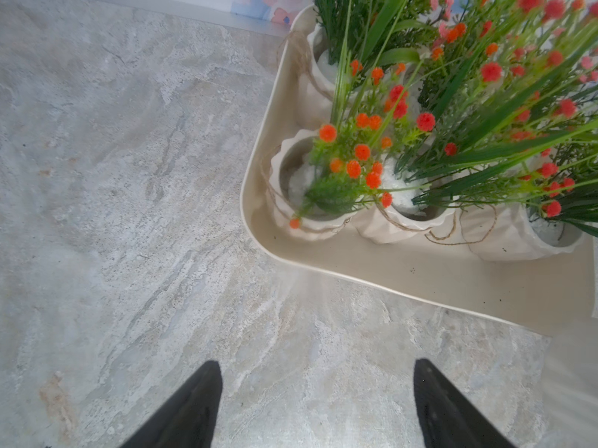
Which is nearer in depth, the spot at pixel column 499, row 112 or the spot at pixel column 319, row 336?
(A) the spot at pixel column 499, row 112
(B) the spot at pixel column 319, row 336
A
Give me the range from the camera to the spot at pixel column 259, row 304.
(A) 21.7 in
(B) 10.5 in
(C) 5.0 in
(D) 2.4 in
B
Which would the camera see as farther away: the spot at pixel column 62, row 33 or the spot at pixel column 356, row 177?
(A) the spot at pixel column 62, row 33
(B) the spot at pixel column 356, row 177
A
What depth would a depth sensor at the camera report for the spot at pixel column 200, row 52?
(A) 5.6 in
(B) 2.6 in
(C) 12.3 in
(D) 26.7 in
C
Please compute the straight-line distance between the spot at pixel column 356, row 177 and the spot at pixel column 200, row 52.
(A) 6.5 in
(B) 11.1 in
B
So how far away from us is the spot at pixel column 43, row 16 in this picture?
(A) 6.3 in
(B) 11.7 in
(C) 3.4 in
B
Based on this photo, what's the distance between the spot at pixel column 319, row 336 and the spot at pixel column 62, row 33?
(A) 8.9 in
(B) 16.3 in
B
